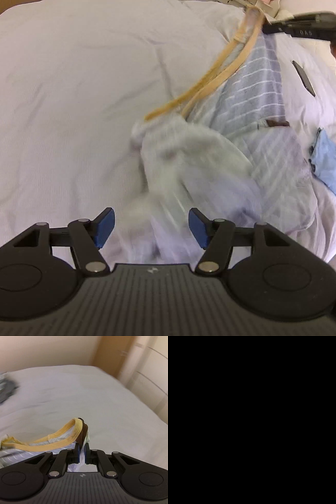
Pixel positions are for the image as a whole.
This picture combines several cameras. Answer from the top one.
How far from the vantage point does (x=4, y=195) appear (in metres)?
0.213

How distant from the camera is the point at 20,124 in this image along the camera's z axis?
0.271 m

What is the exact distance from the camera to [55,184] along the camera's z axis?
0.249 m

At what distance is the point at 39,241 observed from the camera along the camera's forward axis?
7.1 centimetres

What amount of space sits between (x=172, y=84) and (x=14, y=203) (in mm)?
398

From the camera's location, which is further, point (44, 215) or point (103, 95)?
point (103, 95)

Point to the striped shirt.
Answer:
(257, 85)

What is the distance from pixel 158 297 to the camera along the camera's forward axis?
1.90 inches

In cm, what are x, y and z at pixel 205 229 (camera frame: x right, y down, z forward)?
(2.1, 3.4, 10.4)

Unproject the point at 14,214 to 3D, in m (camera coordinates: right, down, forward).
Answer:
(-0.219, 0.066, 0.208)

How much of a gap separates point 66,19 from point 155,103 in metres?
0.522

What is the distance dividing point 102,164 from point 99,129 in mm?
69

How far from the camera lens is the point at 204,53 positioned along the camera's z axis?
536 mm

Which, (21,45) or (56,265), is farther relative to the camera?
(21,45)

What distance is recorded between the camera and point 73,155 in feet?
0.912

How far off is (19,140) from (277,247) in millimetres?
365

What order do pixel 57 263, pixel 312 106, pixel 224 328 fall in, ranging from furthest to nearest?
pixel 312 106, pixel 57 263, pixel 224 328

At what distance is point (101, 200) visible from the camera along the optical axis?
25.7 cm
